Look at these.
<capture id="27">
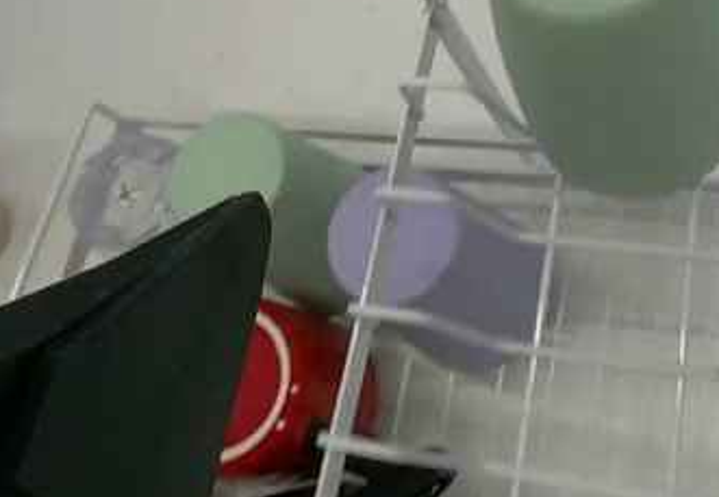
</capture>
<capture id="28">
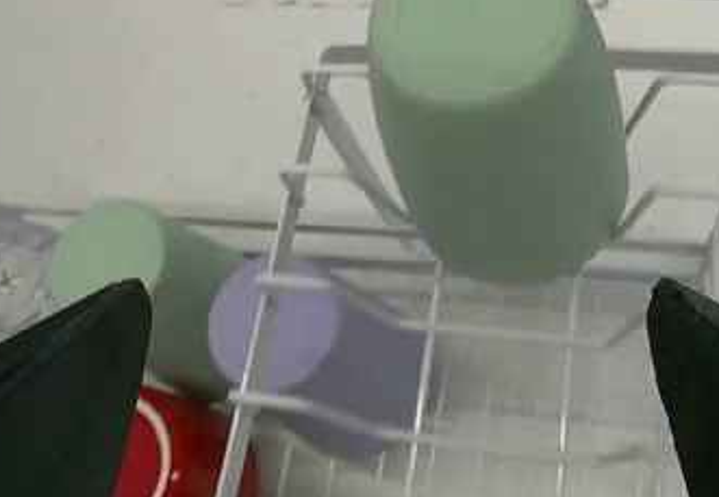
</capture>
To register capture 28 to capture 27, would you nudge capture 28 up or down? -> up
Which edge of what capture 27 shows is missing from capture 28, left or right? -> left
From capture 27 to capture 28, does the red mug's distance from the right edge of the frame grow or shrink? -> grow
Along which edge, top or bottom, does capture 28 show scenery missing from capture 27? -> top
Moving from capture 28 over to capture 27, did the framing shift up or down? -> down
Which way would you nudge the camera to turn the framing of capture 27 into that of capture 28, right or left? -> right
